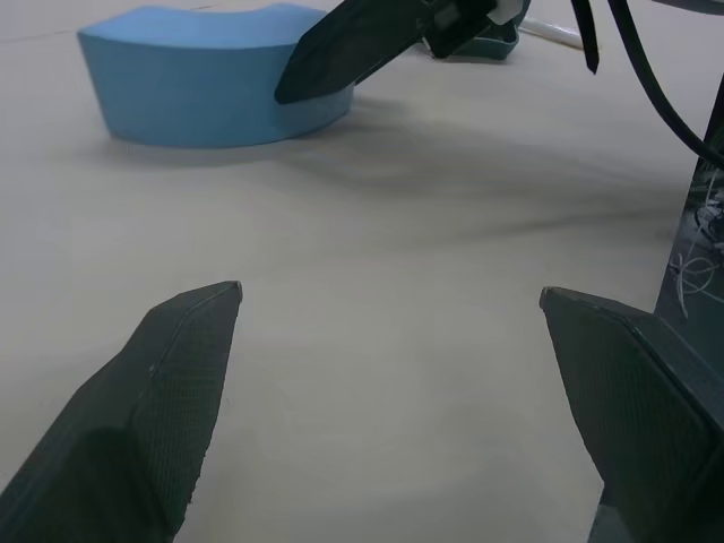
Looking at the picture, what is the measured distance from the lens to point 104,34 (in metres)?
0.196

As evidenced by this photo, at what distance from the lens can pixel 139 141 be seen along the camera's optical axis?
227 mm

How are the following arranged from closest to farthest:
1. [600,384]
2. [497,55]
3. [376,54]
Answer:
[600,384] → [376,54] → [497,55]

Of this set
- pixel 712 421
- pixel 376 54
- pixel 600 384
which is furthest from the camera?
pixel 376 54

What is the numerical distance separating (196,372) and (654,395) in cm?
7.2

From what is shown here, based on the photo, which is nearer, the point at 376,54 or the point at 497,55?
the point at 376,54

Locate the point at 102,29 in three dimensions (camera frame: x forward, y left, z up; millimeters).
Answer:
(199, 118, 111)

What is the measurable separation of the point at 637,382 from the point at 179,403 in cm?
7.1

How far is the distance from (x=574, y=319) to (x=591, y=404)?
1.6 cm

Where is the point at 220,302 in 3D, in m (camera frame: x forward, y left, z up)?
(0.088, 0.028, -0.006)

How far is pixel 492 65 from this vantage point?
1.210 ft

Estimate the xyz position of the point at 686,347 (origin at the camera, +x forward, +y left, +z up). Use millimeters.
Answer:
(67, -49, -11)

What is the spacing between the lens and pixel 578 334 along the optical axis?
0.275 ft

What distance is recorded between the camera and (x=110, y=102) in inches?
8.53

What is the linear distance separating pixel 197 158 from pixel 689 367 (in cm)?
21.5

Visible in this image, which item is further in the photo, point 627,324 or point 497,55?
point 497,55

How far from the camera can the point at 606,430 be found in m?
0.074

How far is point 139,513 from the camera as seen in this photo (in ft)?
0.203

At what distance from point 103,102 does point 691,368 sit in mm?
255

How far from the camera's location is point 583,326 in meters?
0.082

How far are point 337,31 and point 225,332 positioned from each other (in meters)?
0.156

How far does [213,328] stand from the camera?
0.084 metres
